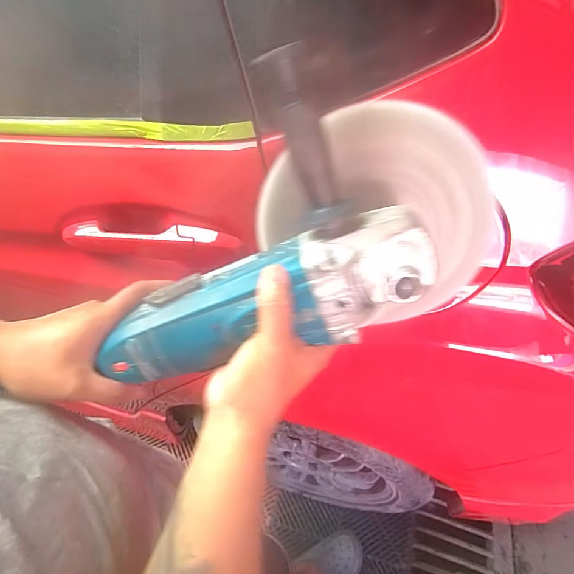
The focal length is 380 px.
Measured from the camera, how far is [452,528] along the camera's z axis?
1.143 metres

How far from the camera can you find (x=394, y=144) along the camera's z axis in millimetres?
345

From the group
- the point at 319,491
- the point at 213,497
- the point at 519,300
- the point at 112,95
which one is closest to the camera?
the point at 213,497

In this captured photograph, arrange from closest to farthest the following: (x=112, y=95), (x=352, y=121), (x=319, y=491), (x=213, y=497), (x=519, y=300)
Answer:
(x=213, y=497) < (x=352, y=121) < (x=519, y=300) < (x=112, y=95) < (x=319, y=491)

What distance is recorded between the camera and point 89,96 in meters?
0.457

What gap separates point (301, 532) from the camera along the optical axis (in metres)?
1.116

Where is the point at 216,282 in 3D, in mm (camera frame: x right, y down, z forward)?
(-59, -4, 317)

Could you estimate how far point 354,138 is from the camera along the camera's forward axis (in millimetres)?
343

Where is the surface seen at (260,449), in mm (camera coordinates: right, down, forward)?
(-20, 121, 282)

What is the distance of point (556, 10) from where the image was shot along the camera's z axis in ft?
3.482

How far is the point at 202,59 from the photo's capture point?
384 millimetres

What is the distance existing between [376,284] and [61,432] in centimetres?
28.8

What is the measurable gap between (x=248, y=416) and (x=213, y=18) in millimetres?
366

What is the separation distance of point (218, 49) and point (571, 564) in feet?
5.009

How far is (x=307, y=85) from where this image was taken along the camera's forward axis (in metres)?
0.368

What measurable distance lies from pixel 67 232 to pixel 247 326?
0.337 metres

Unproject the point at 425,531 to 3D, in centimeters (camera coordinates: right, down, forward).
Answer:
(41.4, 73.1, 113.4)

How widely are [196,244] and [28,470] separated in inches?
10.88

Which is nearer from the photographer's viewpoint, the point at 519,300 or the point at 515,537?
the point at 519,300

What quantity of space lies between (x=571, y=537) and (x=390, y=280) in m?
1.324

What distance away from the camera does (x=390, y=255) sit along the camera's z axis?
29.7 centimetres

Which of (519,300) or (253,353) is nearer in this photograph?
(253,353)

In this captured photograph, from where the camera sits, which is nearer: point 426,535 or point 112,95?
point 112,95
